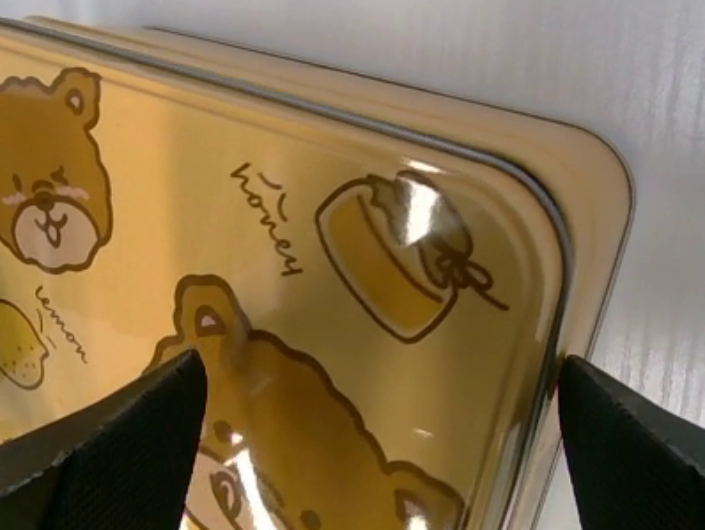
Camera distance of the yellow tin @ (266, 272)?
149 mm

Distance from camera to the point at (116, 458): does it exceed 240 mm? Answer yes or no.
no

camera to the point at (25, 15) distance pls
273 mm

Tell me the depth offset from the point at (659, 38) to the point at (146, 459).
-46 mm

